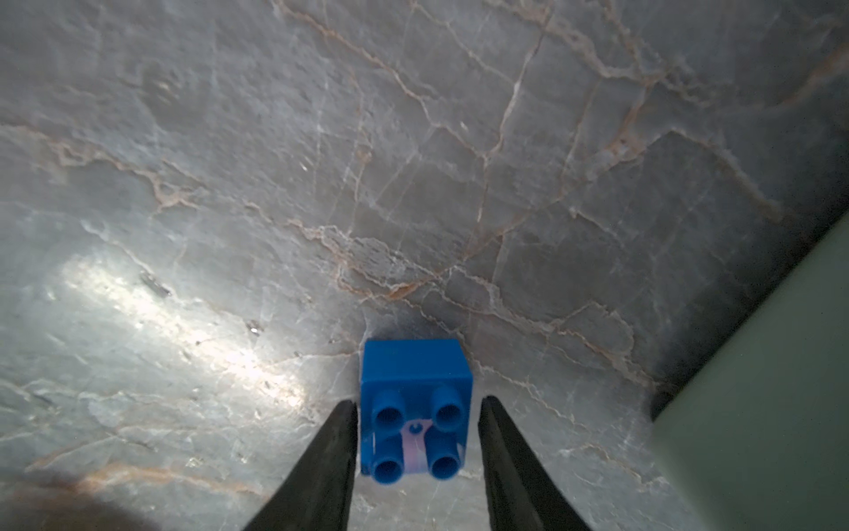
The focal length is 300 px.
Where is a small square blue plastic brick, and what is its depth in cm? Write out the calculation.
Location: (417, 375)
Endpoints: (361, 411), (469, 411)
Apparent size = 469 − 361 = 108 px
Real size ≈ 3.0 cm
Distance from the camera = focal length × real size ÷ apparent size = 300 × 3.0 ÷ 108 = 8.3 cm
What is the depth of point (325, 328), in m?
0.096
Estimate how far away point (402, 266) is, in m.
0.095
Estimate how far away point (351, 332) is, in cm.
9.8
